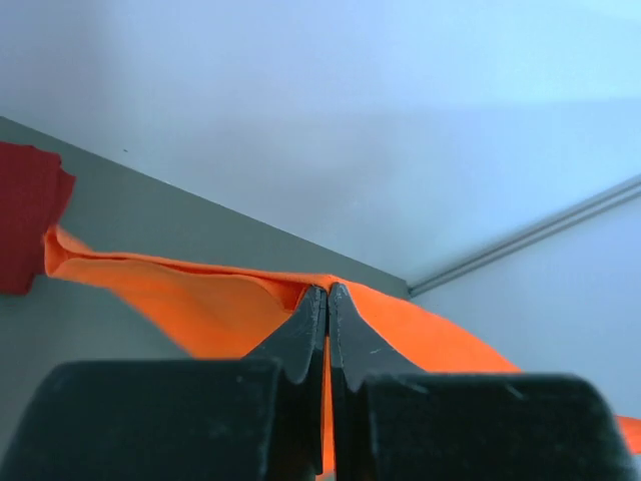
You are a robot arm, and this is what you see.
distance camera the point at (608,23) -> 530 mm
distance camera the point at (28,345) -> 488 mm
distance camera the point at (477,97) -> 624 mm
